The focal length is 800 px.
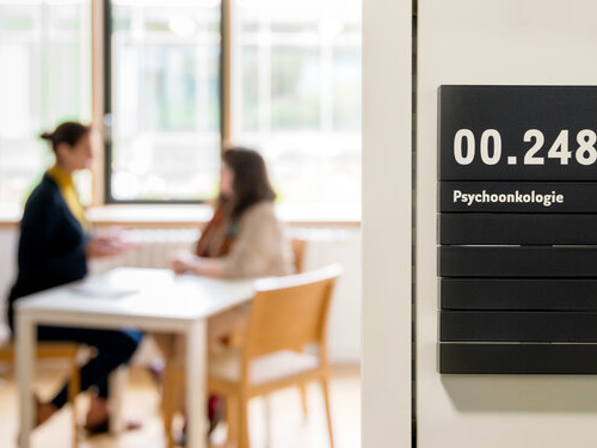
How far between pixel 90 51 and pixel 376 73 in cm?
449

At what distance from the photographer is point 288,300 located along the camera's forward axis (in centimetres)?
272

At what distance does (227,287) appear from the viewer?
3270 millimetres

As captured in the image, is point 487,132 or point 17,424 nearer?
point 487,132

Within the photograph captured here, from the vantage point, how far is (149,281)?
3.41 meters

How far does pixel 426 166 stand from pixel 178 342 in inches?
109

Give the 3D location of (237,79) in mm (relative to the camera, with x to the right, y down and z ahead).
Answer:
(-384, -902, 5002)

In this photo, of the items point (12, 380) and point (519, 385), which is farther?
point (12, 380)

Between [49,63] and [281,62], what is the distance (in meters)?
1.45

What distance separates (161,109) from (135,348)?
6.85ft

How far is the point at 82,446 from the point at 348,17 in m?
2.96

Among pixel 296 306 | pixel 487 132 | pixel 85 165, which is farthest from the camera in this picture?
pixel 85 165

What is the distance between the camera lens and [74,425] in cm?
323

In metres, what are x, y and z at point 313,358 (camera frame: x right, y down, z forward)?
(0.06, 0.52, 3.06)

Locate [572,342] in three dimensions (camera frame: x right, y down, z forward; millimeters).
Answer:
(254, 110, 746)

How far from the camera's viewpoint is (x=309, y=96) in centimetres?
507

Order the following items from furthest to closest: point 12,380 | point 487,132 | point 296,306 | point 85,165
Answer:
point 12,380 → point 85,165 → point 296,306 → point 487,132

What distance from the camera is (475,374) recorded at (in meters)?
0.77

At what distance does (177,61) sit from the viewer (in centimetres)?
503

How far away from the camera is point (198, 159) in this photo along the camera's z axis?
16.6 feet

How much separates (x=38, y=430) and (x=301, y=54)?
2.73m

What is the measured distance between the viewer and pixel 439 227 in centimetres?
75

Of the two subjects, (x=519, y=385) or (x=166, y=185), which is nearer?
(x=519, y=385)
